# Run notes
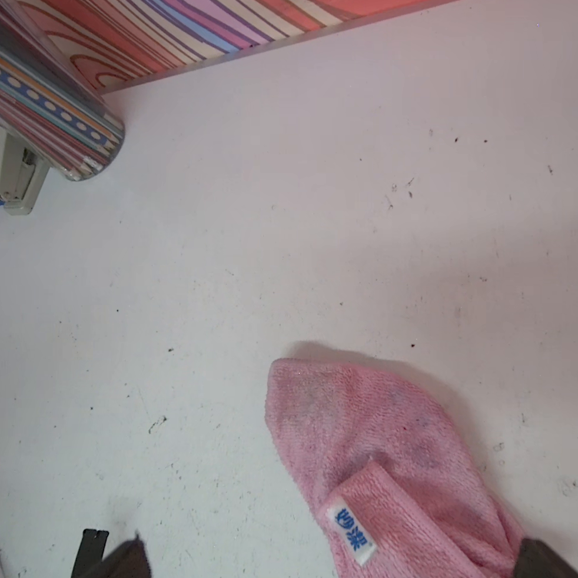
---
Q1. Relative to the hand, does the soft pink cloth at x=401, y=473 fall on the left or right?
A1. right

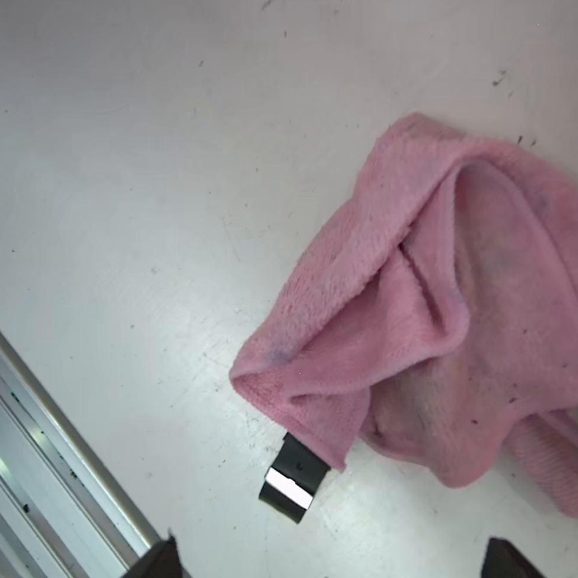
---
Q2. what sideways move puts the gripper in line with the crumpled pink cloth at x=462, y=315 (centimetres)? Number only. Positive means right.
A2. 4.2

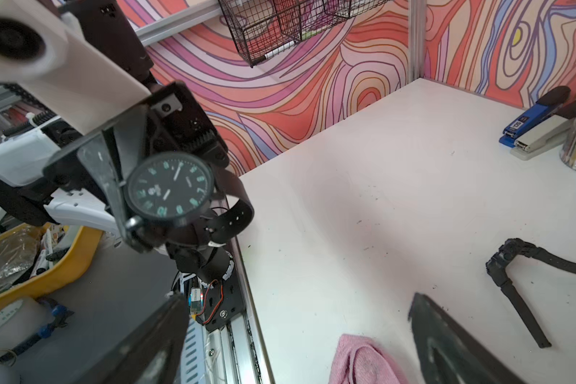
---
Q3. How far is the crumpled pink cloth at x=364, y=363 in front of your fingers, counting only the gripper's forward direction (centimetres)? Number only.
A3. 10.5

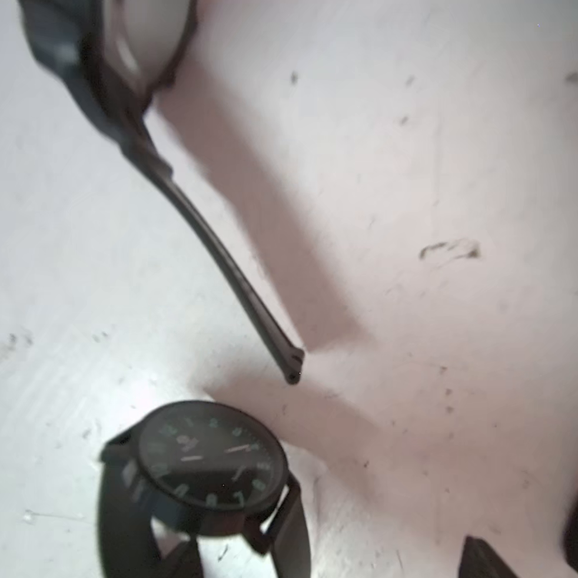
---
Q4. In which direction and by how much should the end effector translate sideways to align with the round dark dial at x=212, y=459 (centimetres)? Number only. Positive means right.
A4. -3.2

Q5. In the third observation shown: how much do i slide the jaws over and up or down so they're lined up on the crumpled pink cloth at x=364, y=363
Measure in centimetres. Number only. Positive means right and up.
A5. [7.5, -24.0]

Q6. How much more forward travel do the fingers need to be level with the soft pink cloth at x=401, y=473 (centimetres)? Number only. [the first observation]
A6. 12.2

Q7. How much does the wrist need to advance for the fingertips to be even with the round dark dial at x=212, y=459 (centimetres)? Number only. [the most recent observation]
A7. 1.3

